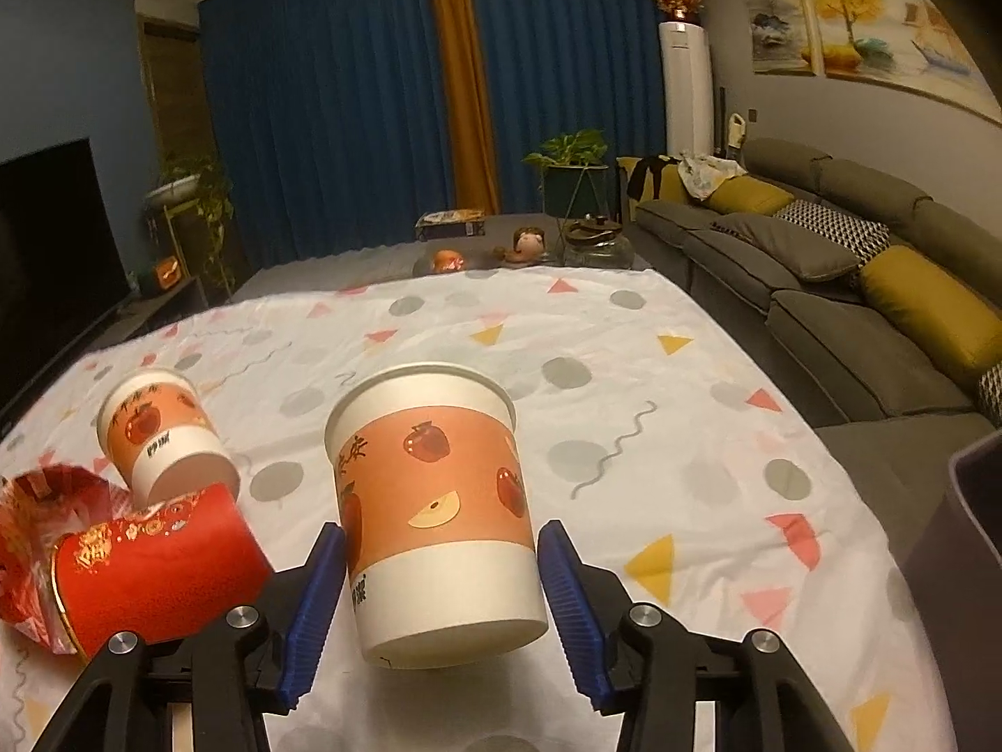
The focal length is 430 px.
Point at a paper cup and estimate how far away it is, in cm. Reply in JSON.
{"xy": [422, 453], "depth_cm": 11.8}
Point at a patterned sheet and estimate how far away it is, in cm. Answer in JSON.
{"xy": [682, 474], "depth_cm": 19.2}
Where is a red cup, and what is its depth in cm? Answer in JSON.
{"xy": [163, 569], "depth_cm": 12.1}
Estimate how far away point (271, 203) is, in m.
2.742
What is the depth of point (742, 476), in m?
0.183
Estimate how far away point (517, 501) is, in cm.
11.9
